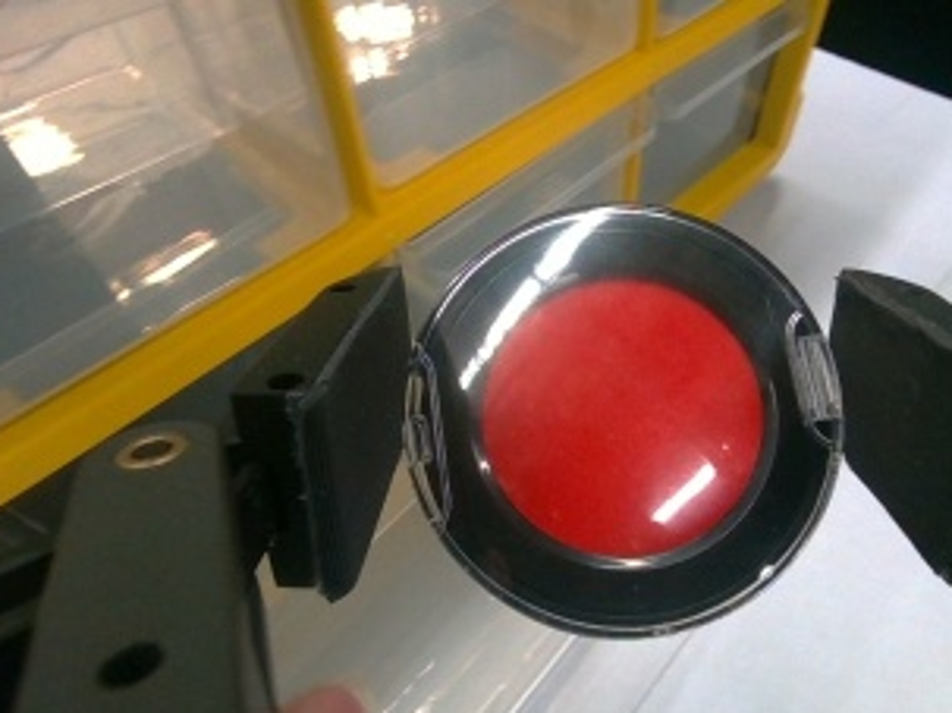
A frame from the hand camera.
[request] Jaw opening for the small round container near (623, 419)?
[reply] 5.6 centimeters
